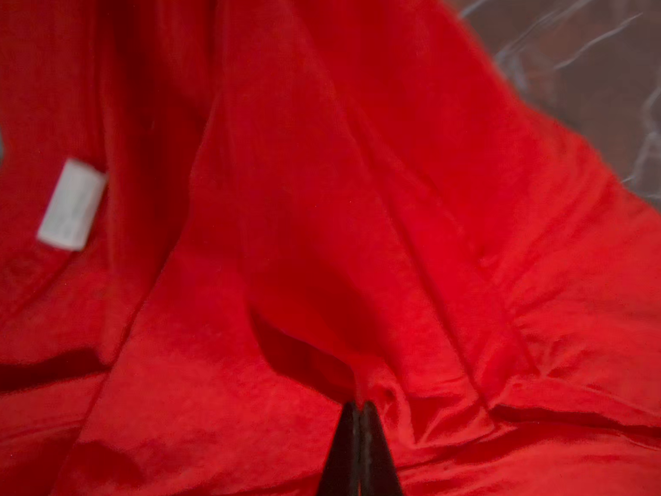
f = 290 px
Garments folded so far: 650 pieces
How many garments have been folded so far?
650 pieces

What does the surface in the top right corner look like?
Dark brownish-grey marble with pale veins

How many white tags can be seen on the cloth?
There is one white tag.

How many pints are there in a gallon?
There are eight pints in a gallon.

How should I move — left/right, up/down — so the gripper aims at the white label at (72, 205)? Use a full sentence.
The end effector points straight at the white label at (72, 205) after shifting 0.093 meters left and 0.058 meters up.

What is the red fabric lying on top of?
The red fabric is lying on a dark, marble-patterned surface.

